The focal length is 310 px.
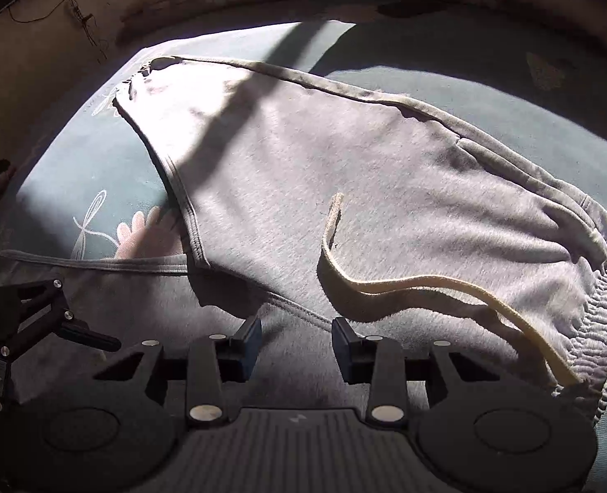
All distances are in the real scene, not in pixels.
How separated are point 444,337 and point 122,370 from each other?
0.576 feet

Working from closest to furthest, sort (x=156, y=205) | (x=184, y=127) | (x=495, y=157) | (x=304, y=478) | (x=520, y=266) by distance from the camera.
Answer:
(x=304, y=478) < (x=520, y=266) < (x=495, y=157) < (x=156, y=205) < (x=184, y=127)

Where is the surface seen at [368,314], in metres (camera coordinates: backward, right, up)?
(-0.199, 0.043, -0.045)

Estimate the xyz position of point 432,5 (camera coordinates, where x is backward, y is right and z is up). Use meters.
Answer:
(-0.468, 0.276, 0.523)

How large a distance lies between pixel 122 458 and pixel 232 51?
0.625 meters

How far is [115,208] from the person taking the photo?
33.3 centimetres

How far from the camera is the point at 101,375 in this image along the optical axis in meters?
0.066

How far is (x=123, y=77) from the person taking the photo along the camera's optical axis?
2.054 ft

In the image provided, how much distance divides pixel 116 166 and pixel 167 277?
9.70 inches

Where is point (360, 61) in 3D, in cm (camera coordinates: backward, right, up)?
(-37.1, 7.9, 26.0)

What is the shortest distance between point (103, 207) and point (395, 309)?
37.0 cm

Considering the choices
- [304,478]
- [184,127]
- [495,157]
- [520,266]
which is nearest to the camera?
[304,478]

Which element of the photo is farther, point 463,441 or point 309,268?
point 309,268

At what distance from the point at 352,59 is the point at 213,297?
36.9 cm

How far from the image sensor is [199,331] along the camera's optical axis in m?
0.224

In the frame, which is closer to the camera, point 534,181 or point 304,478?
point 304,478

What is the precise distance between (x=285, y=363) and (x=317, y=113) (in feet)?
0.858

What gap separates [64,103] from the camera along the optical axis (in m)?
0.782

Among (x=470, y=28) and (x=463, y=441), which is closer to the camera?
(x=463, y=441)

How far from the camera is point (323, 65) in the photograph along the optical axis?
384 mm

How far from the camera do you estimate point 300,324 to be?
0.670 feet

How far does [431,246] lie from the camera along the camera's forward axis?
0.699 ft

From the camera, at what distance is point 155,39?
77.3 cm
